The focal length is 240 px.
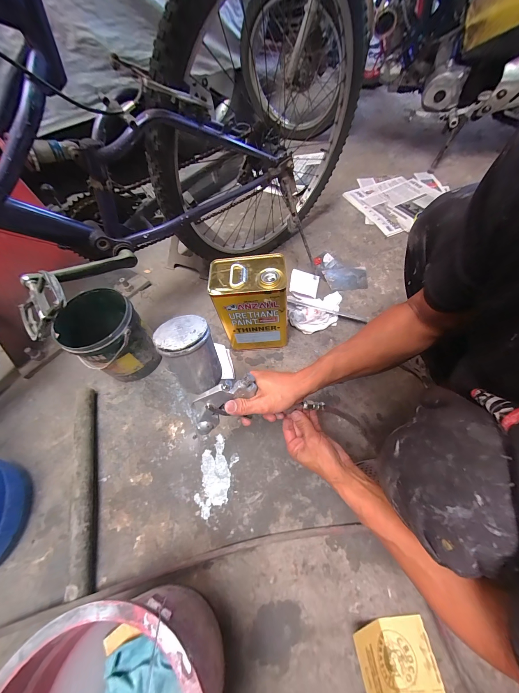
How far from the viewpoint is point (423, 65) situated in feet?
2.900

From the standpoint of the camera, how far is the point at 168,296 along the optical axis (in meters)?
0.860

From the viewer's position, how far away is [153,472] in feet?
1.898

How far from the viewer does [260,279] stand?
0.519 meters

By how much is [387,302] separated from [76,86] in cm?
148.6

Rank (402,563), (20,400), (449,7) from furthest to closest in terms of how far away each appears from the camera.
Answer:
(449,7)
(20,400)
(402,563)

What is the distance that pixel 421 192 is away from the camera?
993mm

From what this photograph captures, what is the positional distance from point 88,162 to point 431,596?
30.17 inches

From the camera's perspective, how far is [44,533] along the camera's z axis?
53.4 cm

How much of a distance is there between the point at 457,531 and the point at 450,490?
0.031m

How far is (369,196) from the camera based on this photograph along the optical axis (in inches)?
39.89

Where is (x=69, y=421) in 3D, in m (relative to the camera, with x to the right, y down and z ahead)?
(-0.504, 0.200, 0.648)

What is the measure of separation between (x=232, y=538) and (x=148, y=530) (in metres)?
0.184

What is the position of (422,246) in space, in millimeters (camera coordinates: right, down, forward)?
(248, -153, 371)

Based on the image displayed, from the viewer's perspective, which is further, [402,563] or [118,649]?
[118,649]

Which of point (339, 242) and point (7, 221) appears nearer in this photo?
point (7, 221)

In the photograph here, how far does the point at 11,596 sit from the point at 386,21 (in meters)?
1.898

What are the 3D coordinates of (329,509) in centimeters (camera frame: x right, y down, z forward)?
(14.8, 34.3, 51.4)

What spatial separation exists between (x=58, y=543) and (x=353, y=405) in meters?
0.728

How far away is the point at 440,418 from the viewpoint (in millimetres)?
210

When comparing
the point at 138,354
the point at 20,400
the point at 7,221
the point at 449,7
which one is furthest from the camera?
the point at 449,7

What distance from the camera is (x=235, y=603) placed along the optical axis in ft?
1.480
